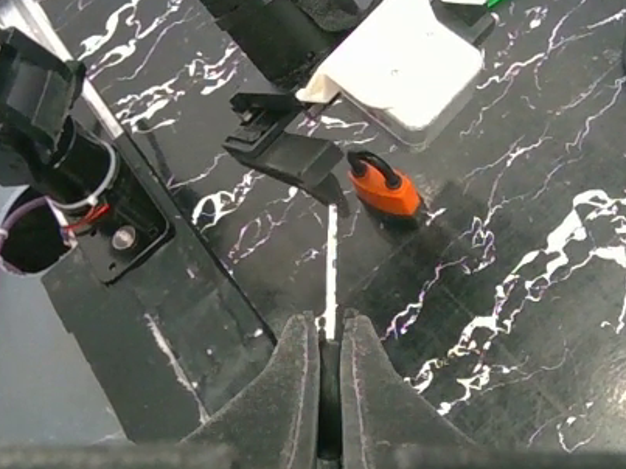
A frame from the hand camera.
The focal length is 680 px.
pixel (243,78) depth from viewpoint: 561 millimetres
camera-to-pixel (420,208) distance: 445 millimetres
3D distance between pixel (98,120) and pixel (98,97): 34 millimetres
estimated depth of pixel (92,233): 545 millimetres
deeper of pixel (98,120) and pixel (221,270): pixel (98,120)
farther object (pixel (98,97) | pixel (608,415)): pixel (98,97)
